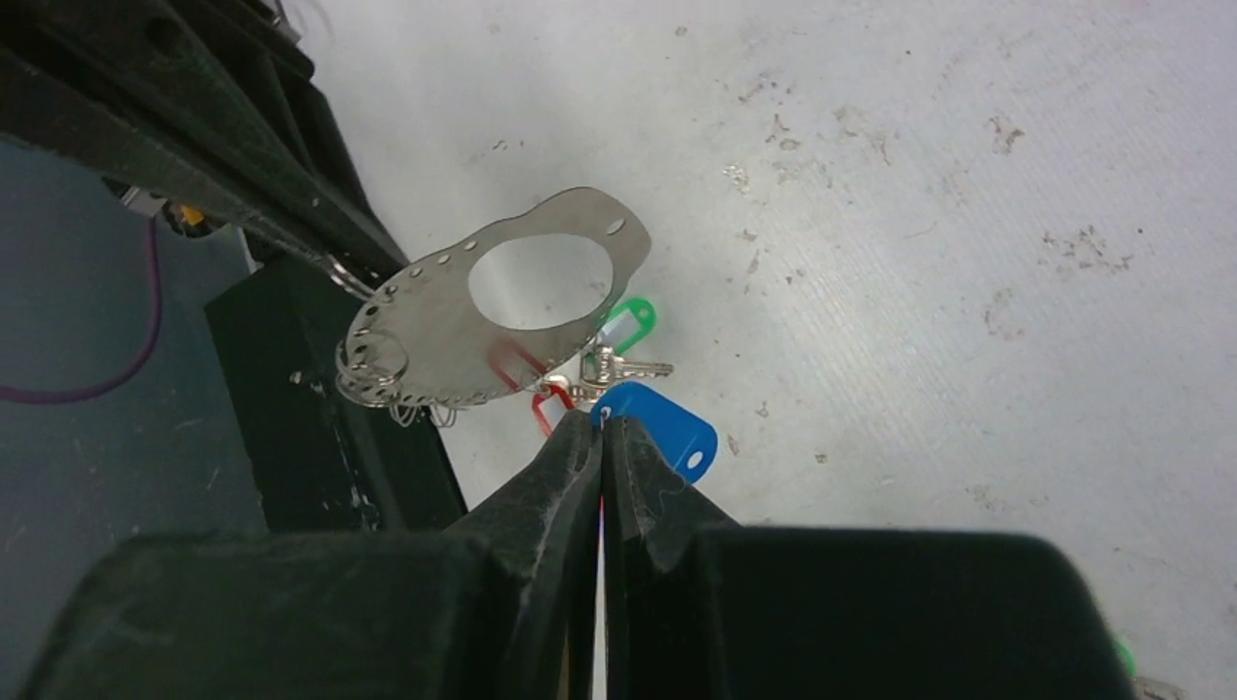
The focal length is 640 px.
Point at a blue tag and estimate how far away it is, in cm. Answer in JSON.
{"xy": [684, 436], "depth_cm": 16.1}
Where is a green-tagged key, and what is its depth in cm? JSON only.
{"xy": [633, 317], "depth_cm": 36.0}
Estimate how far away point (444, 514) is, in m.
0.38
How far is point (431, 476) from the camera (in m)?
0.38
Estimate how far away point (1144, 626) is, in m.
0.27
